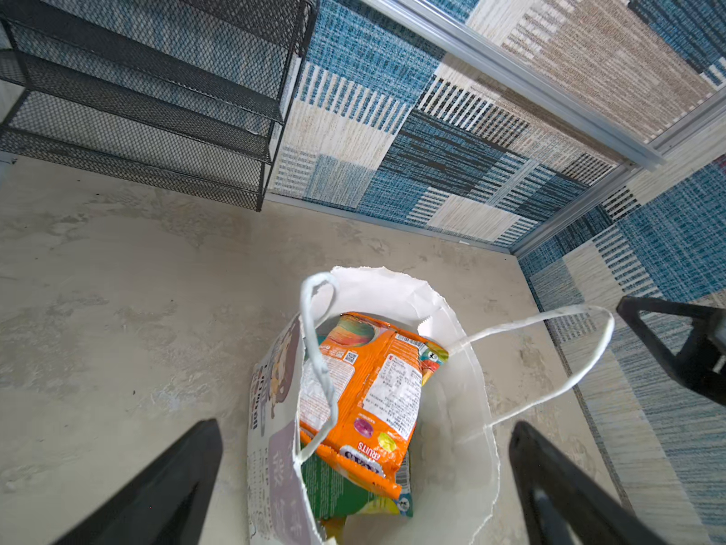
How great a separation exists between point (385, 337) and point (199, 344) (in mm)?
282

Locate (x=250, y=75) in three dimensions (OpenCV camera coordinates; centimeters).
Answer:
(-17.7, -29.0, 46.9)

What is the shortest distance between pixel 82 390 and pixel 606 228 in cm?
105.2

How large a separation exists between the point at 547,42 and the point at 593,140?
29.1 cm

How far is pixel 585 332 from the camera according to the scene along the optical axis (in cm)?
78.2

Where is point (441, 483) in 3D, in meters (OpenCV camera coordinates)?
(0.073, 0.185, 0.291)

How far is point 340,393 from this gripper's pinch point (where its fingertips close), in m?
0.197

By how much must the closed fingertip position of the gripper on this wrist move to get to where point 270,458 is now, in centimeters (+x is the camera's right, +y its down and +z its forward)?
(-7.6, 9.5, 15.9)

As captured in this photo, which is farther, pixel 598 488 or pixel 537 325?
pixel 537 325

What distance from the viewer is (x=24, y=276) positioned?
1.269ft

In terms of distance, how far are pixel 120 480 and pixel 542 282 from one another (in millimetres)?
998

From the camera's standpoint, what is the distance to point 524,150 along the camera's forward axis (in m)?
0.660

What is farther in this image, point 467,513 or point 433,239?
point 433,239

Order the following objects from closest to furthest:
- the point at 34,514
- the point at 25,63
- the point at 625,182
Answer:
1. the point at 34,514
2. the point at 25,63
3. the point at 625,182

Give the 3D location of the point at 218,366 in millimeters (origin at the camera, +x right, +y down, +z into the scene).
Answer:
(-206, 123, 435)

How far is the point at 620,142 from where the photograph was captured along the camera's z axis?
59.1cm

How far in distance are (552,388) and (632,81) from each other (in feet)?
2.003

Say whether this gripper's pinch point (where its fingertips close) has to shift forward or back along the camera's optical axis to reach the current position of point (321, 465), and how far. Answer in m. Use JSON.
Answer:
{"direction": "forward", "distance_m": 0.195}

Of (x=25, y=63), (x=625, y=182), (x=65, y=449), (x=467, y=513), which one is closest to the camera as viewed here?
(x=467, y=513)

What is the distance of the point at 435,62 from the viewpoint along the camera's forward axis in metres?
0.488

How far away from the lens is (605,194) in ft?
2.508

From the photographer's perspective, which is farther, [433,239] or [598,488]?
[433,239]

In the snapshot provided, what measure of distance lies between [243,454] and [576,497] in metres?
0.422

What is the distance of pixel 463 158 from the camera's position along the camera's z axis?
66.0 centimetres

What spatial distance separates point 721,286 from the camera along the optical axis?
22.76 inches

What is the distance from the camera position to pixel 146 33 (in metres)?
0.408

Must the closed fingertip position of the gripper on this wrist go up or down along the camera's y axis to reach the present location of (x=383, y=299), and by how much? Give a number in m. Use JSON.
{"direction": "up", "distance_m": 0.022}
